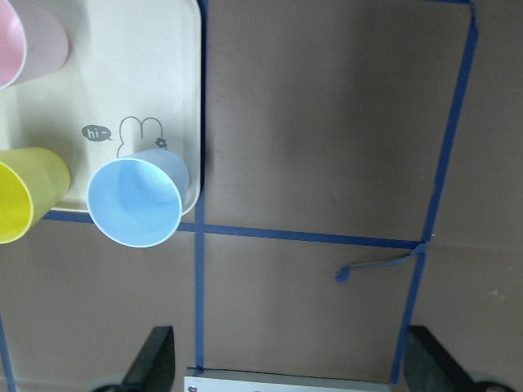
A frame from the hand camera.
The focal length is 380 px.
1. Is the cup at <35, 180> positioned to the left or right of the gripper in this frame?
Left
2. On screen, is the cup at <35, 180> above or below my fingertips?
Above
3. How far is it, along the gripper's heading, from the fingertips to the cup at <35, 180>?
0.162 meters
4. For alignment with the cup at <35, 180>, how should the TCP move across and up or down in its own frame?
Left: 0.205 meters / up: 0.054 meters
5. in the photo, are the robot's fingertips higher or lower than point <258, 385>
Higher
